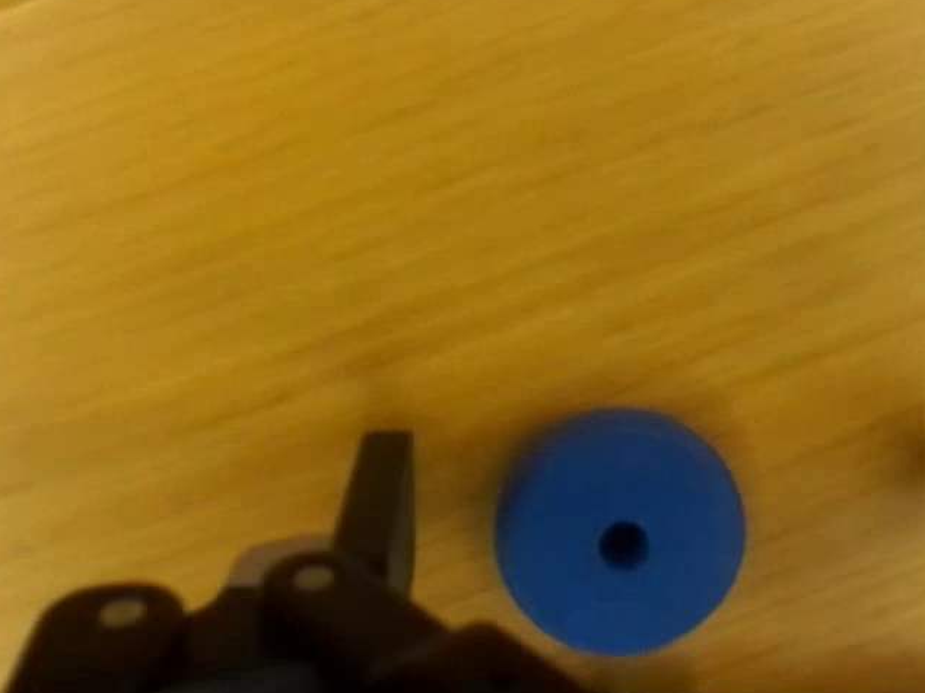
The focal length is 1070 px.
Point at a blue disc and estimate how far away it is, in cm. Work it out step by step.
Position in the image: (572, 524)
Endpoints: (493, 532), (744, 532)
Apparent size = 744 - 493 = 251 px
True size ≈ 3.8 cm
Distance from the camera = focal length · true size / apparent size = 1070 · 3.8 / 251 = 16.2 cm
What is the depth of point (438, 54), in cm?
15.4
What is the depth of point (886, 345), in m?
0.169
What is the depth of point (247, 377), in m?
0.161
